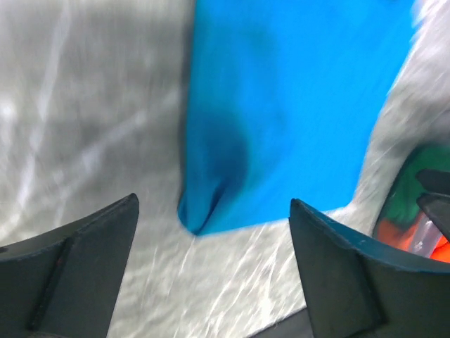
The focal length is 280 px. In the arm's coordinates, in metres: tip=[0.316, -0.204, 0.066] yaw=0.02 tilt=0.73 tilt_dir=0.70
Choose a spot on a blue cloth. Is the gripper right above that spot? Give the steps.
Blue cloth: pixel (292, 77)
Going straight down, the gripper lands at: (170, 167)
Error right in the image ≈ 0.092 m
Error up in the image ≈ 0.055 m
Image right, in the arm's axes = (cos(yaw), sin(yaw)) = (cos(0.02), sin(0.02)) = (1.000, 0.020)
Image up, in the arm's axes = (-sin(yaw), cos(yaw)) = (-0.020, 1.000)
Move = error right · image right + error up · image up = 0.092 · (1.000, 0.020) + 0.055 · (-0.020, 1.000) = (0.091, 0.057) m
Target = tip + move = (0.316, -0.204) + (0.091, 0.057) = (0.407, -0.147) m
Distance to move = √(0.091² + 0.057²) = 0.107 m
Lined up (within 0.02 m)? 0.107 ≥ 0.02, so no
